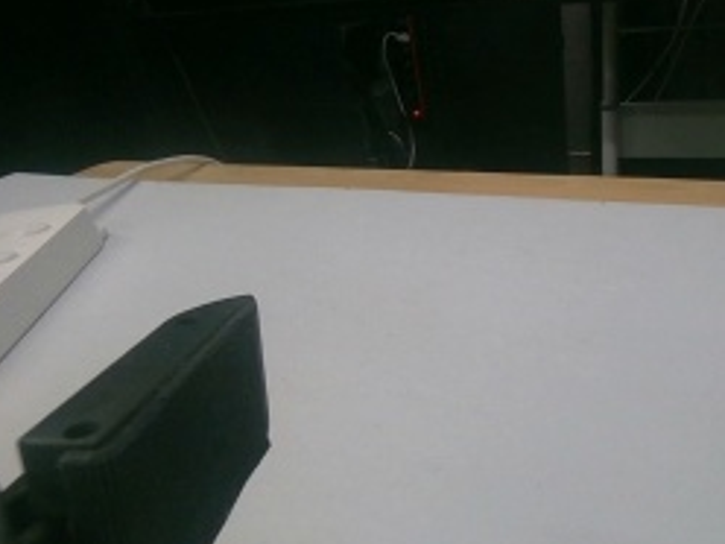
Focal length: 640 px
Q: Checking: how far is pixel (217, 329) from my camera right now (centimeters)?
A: About 8.3 cm.
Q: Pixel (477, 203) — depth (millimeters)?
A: About 439 mm.
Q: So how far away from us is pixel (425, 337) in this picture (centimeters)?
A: About 29.9 cm.
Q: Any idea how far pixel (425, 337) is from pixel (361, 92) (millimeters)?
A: About 1642 mm.
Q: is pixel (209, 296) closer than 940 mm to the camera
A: Yes.
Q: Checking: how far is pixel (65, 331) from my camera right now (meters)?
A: About 0.372 m.
